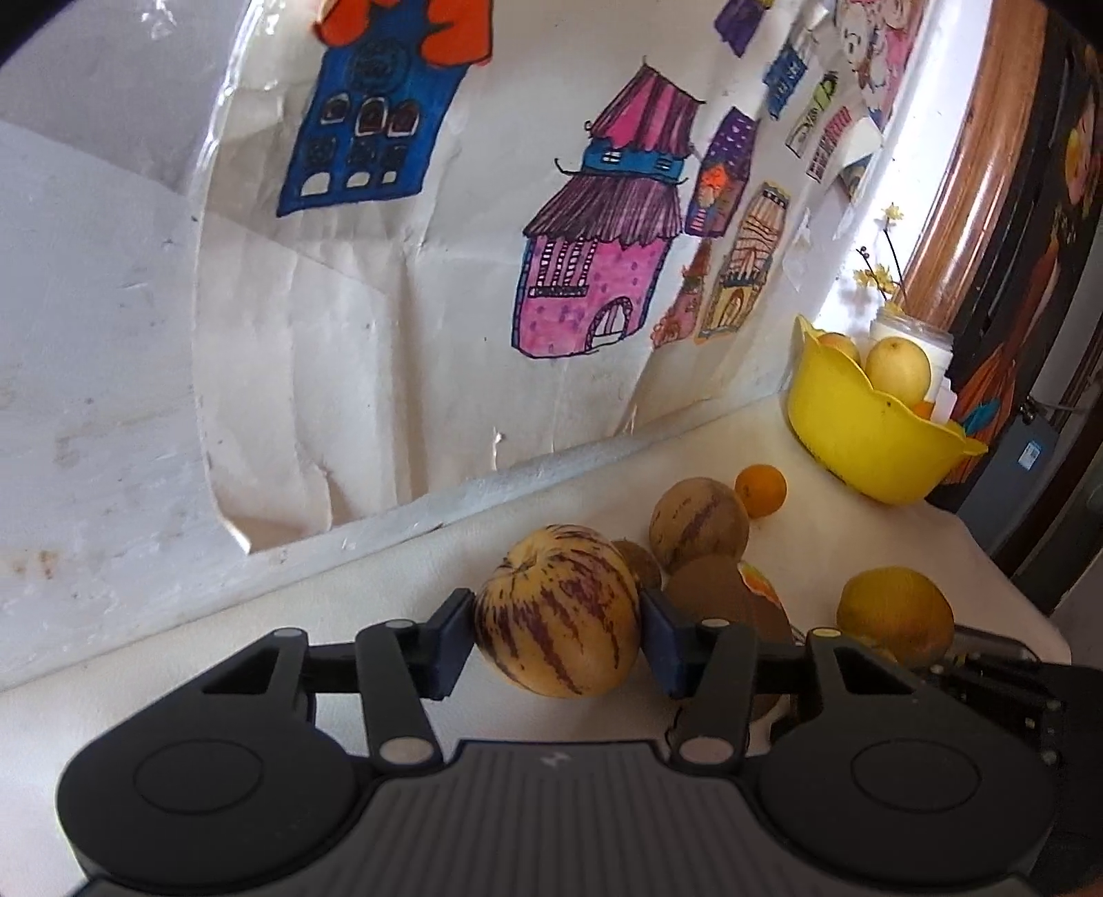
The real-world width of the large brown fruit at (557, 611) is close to 4.5 centimeters.
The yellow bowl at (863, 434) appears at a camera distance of 35.6 centimeters.
